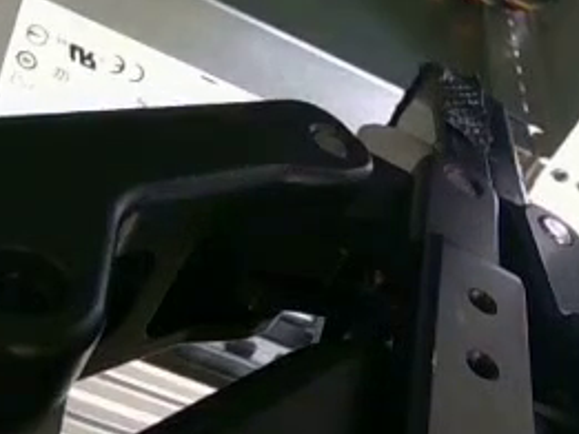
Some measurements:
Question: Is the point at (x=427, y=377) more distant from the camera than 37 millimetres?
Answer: yes

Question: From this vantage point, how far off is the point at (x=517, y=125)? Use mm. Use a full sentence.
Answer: The camera is separated from the point at (x=517, y=125) by 211 millimetres.

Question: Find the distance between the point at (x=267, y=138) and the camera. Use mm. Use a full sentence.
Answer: Relative to the camera, the point at (x=267, y=138) sits at a depth of 106 millimetres.

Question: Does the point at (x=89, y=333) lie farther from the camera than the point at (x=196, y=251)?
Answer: no

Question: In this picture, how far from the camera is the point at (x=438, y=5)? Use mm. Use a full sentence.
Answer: The camera sees the point at (x=438, y=5) at a depth of 257 millimetres.

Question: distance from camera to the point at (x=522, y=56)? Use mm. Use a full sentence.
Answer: Relative to the camera, the point at (x=522, y=56) sits at a depth of 244 millimetres.

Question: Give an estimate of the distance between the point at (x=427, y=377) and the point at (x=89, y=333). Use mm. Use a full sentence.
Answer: The Euclidean distance from the point at (x=427, y=377) to the point at (x=89, y=333) measures 28 millimetres.

